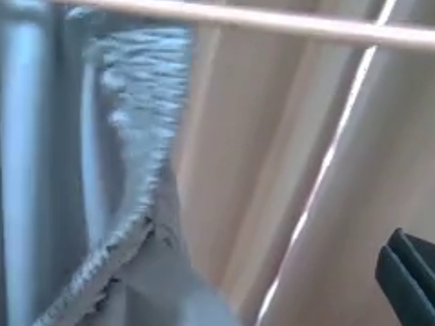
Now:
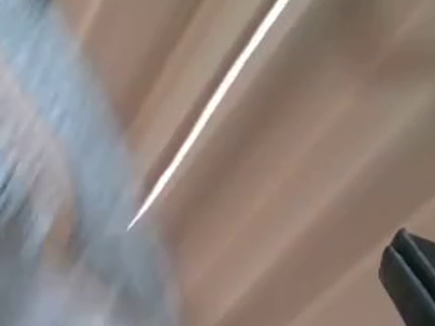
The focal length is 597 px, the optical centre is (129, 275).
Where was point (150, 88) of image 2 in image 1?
[290, 86]
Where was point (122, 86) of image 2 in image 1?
[262, 93]
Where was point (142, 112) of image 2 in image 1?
[287, 112]
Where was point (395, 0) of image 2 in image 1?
out of view
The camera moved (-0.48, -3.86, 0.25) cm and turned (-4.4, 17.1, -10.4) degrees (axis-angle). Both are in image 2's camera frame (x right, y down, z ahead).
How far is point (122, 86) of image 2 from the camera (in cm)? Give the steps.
Match in image 1: (262, 93)
Lens distortion: small
With the camera's turn undone = (262, 93) rotated by (4.4, -17.1, 10.4) degrees = (118, 59)
Disparity in y = 59 - 86 = -27 px
Pixels from centre = 59 - 275 = -216 px
Depth = (focal length · move down - pixels from centre · move ahead) / disparity = (597 · (-3.86) - (-216) · 0.25) / (-27) = (-2304.42 - (-54)) / (-27) = -2250.42 / (-27) = 83.3 cm
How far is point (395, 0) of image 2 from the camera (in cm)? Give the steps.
Match in image 1: out of view, so can't triangulate
Estimated depth ≈ 59.2 cm
